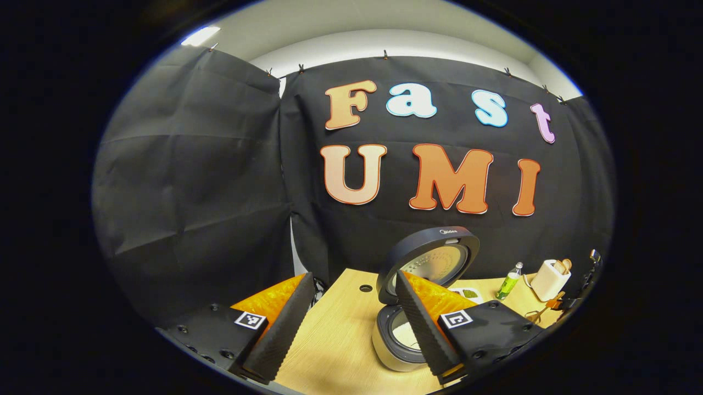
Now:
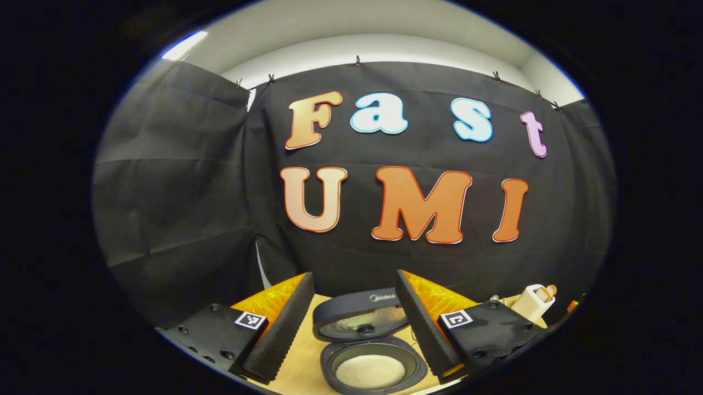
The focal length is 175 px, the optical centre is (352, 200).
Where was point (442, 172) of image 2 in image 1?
[468, 150]
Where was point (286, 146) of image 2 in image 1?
[327, 126]
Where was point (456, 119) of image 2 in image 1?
[476, 107]
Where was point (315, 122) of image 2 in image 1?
[353, 106]
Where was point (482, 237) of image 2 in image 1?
[503, 209]
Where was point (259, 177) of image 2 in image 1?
[296, 157]
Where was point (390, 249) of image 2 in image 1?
[424, 219]
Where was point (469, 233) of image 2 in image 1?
[493, 205]
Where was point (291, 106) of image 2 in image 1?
[327, 92]
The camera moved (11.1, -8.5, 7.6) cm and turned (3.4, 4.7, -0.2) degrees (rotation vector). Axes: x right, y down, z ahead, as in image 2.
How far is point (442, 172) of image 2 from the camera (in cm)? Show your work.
Match in image 1: (468, 150)
Lens distortion: too large to triangulate
Estimated depth ≈ 58.1 cm
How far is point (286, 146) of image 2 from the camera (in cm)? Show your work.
Match in image 1: (327, 126)
Lens distortion: too large to triangulate
Estimated depth ≈ 75.9 cm
